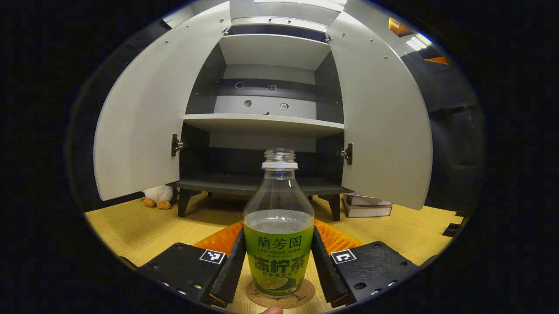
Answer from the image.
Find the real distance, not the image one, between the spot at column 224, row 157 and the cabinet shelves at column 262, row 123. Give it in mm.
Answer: 294 millimeters
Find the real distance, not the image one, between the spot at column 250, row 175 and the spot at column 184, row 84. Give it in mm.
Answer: 417 millimeters
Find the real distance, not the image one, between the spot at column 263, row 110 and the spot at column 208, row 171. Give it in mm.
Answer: 380 millimeters
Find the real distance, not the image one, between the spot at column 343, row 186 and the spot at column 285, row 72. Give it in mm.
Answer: 647 millimeters
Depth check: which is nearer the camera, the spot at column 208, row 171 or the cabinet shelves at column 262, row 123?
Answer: the cabinet shelves at column 262, row 123
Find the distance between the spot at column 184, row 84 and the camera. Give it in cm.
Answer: 24.1 centimeters
